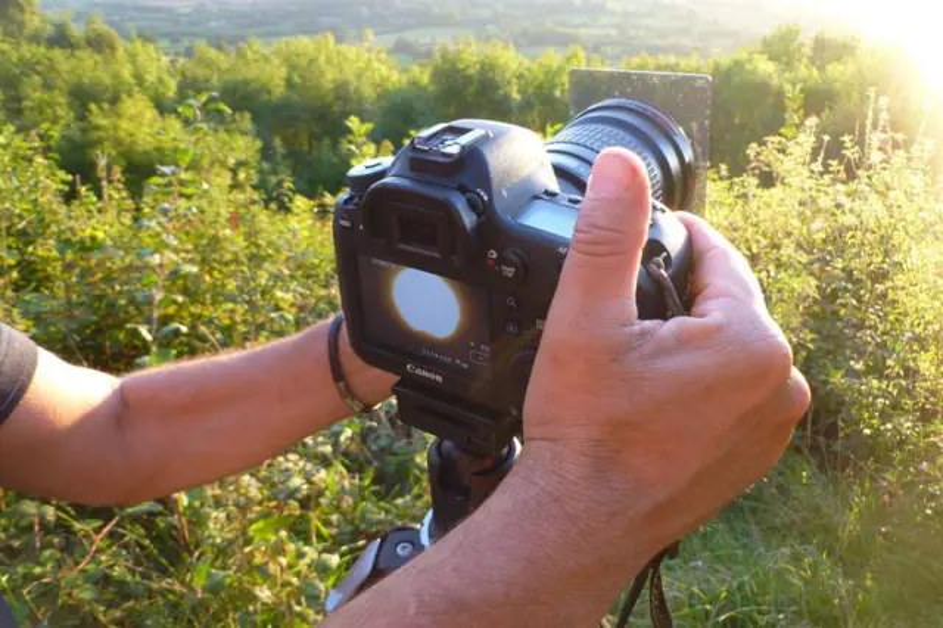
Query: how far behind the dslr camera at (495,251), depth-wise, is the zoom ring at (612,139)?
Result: Approximately 0.096 m
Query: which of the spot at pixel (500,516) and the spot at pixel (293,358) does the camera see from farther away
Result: The spot at pixel (293,358)
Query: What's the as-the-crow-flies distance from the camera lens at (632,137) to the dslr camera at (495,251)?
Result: Approximately 0.147 m
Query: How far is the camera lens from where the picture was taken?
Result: Approximately 0.722 m
